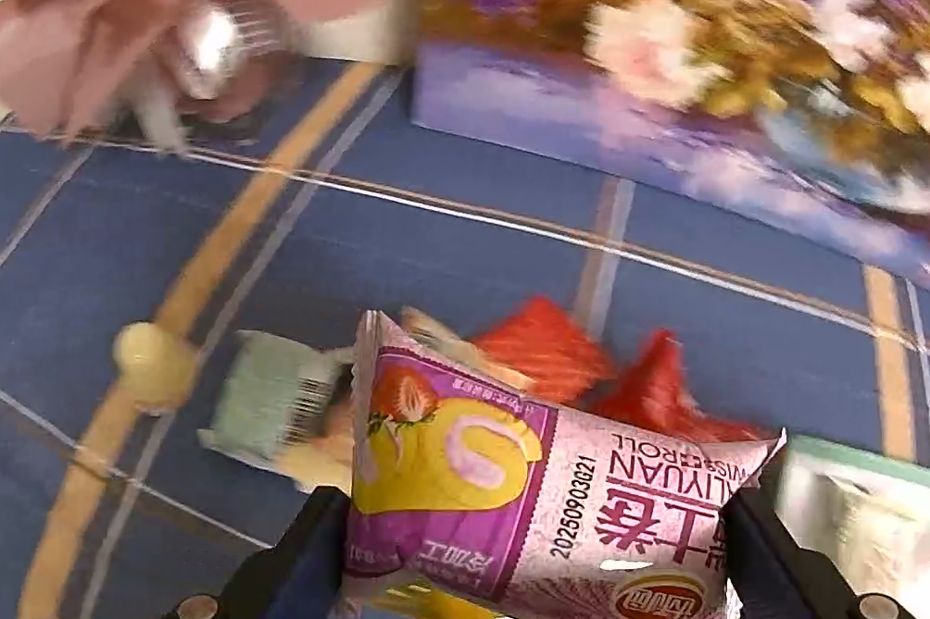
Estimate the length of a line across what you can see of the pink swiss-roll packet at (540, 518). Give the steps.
True size ≈ 4.1 cm
Edges: (509, 615), (575, 410)
Size in the image = √((575 − 509)² + (615 − 410)²) = 215 px
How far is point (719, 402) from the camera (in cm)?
29.8
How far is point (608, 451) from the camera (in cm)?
10.3
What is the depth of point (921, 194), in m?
0.32
